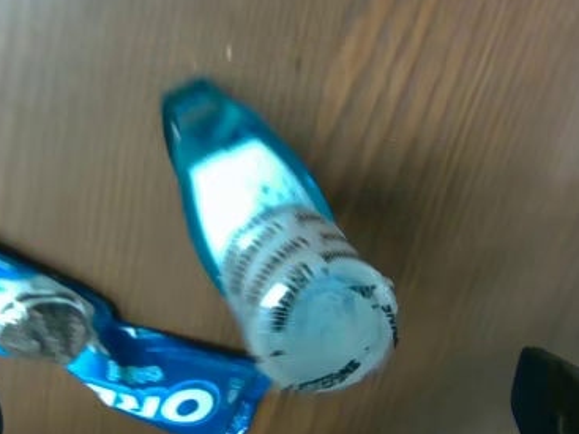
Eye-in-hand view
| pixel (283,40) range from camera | 25 centimetres |
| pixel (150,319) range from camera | 28 centimetres |
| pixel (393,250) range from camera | 31 centimetres |
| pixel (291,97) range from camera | 26 centimetres |
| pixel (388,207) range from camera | 30 centimetres |
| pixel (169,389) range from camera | 26 centimetres |
